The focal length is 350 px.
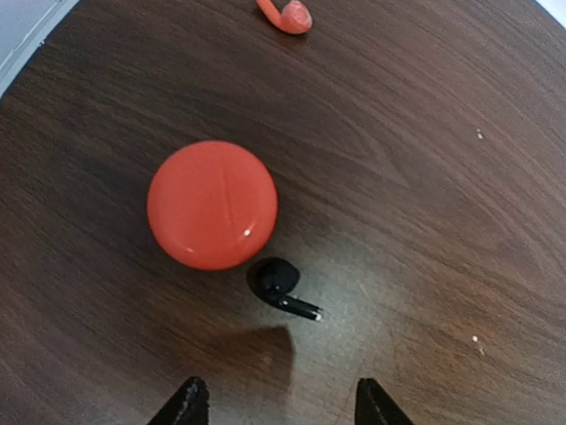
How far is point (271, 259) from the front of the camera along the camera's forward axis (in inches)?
5.58

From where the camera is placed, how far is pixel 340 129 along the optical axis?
0.517ft

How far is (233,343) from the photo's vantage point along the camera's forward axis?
0.444 feet

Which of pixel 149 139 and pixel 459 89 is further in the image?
pixel 459 89

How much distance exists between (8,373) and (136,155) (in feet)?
0.402

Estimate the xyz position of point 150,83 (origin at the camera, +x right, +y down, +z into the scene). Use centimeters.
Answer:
(-6.2, -6.1, 14.7)

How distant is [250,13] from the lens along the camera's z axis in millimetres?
161

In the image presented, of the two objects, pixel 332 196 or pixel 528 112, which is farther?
pixel 528 112

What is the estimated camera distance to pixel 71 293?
12.8 centimetres

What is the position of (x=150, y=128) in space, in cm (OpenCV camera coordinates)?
(-5.9, -3.8, 14.4)

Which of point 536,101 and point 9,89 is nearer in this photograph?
point 9,89

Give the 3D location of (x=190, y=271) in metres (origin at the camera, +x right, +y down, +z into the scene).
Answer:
(-0.038, 0.024, 0.137)

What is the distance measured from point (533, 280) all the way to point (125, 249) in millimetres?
216

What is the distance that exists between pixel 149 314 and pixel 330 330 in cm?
7.7

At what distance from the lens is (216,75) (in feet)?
0.501

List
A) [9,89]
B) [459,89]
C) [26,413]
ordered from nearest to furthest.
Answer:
[26,413], [9,89], [459,89]

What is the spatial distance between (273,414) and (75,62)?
0.193 meters

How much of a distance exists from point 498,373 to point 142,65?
24.6 centimetres

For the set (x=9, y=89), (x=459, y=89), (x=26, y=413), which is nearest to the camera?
(x=26, y=413)

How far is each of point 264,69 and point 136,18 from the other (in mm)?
76

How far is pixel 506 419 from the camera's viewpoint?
148 millimetres

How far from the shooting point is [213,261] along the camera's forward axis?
12.4cm

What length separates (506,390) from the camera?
0.151 meters
